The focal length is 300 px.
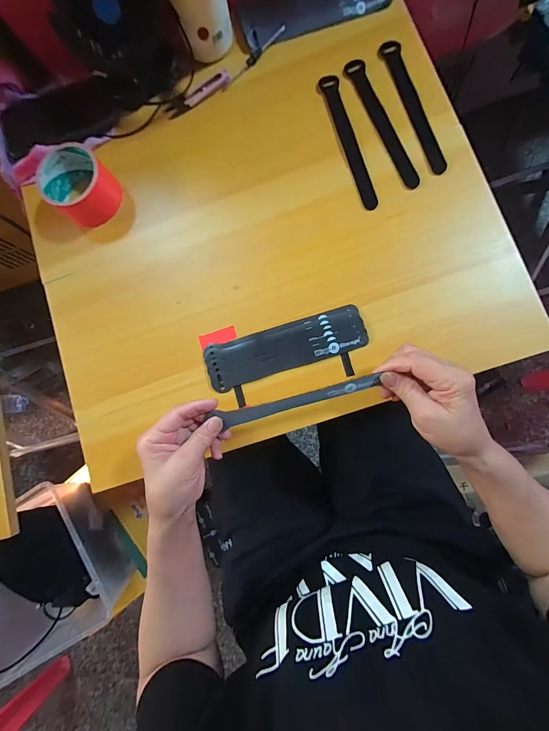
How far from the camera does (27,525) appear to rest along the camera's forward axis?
60.7cm

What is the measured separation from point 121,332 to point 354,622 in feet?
1.36

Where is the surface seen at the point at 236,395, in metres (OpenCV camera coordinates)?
(-0.048, 0.037, 0.375)

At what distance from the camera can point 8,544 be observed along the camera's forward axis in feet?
1.96

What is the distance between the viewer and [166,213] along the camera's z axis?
414 millimetres

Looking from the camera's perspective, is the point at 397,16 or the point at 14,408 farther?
the point at 14,408

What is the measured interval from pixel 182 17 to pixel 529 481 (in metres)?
0.66

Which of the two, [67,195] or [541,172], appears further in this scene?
[541,172]

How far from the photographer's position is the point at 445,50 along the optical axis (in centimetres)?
56.0

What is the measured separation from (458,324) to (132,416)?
0.43 metres

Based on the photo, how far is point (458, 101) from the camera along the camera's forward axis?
0.86 meters

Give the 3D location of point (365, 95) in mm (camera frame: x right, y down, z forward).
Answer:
(120, -359, 392)

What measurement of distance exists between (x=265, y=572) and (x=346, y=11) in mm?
795

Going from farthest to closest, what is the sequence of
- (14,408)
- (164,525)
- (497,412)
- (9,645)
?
(14,408), (497,412), (9,645), (164,525)

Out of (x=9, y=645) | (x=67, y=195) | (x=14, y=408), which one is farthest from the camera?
(x=14, y=408)

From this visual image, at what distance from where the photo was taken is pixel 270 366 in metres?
0.37

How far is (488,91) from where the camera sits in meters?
0.82

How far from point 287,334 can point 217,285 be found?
4.47 inches

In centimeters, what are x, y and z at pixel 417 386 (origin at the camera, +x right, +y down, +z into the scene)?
(13.8, 2.0, 28.7)

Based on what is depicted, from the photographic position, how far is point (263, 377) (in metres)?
0.38

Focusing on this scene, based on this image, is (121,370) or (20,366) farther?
(20,366)

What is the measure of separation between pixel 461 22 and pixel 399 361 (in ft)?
2.26

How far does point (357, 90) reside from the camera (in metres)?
0.39
